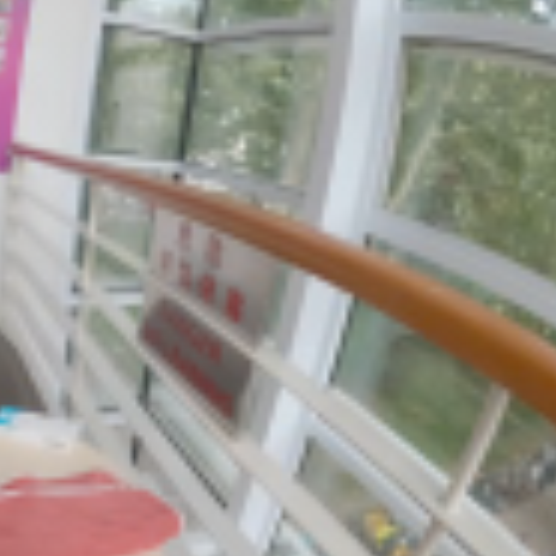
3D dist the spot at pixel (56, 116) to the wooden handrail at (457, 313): 2.4 m.
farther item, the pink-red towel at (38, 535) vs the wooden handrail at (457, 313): The pink-red towel.
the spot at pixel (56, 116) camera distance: 2.4 m.
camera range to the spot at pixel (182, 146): 3.0 m.
